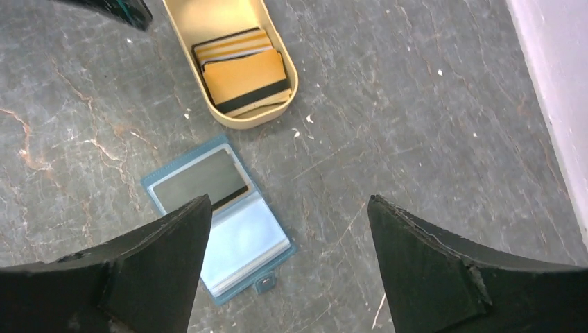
Question: The tan oval tray located at x=204, y=20: left or right of the hand?
Answer: left

Question: Would the hand remain short of the tan oval tray located at x=204, y=20 following a 44 cm forward move along its axis?
Answer: No.

